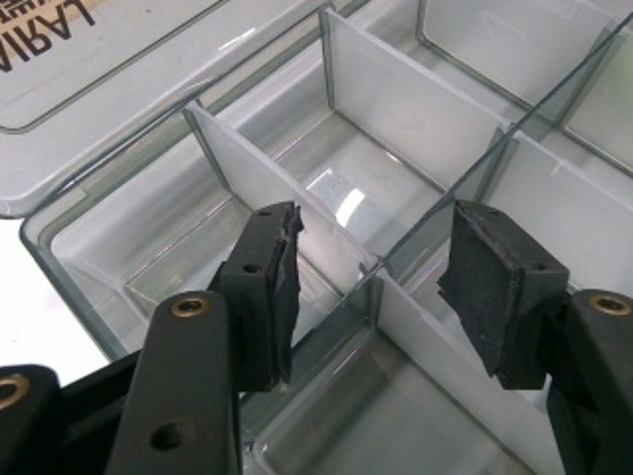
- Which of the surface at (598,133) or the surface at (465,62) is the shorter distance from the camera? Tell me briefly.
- I'd say the surface at (598,133).
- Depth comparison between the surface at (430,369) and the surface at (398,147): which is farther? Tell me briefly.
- The farther one is the surface at (398,147).
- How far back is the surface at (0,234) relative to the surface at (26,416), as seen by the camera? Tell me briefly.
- 10.6 cm behind.
